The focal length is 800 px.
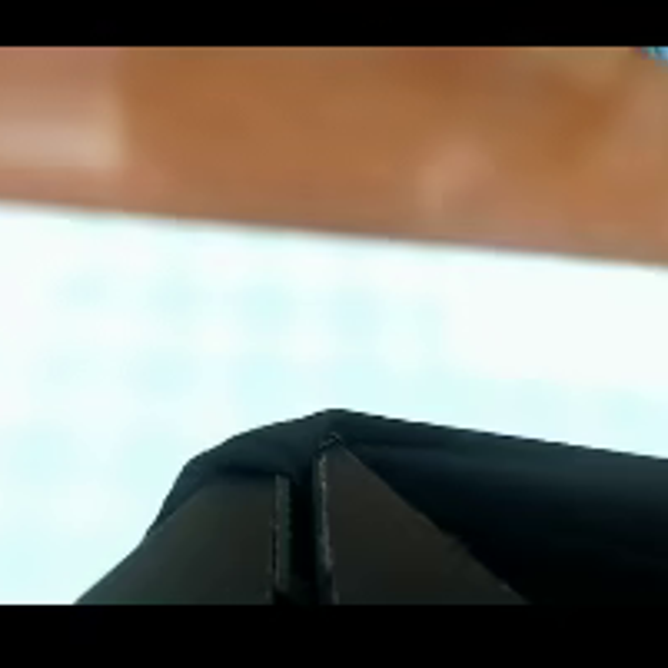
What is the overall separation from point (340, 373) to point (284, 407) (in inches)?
2.28

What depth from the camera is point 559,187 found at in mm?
742

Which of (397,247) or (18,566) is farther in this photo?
(397,247)

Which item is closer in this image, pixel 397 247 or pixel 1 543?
pixel 1 543

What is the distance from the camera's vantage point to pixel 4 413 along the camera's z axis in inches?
22.73

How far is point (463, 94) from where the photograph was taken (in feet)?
2.328

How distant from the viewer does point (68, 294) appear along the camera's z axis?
25.49 inches

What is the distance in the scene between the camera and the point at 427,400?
0.649 metres

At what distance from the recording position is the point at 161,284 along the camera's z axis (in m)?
0.668

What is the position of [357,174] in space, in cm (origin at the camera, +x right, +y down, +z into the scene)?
(2.1, -14.4, 72.2)

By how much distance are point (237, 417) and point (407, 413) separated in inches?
5.30

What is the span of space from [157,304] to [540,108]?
380 millimetres

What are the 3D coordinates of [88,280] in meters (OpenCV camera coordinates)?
(-0.204, -0.044, 0.659)

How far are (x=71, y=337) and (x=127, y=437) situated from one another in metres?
0.101

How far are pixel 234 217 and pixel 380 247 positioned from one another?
0.136 meters

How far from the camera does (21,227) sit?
67.9cm

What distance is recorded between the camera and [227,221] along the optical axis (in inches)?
28.34

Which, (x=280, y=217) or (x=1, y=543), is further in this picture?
(x=280, y=217)

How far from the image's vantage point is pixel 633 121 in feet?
2.405

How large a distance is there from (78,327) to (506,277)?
15.08 inches

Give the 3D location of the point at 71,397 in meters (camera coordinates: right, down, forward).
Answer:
(-0.197, 0.048, 0.594)
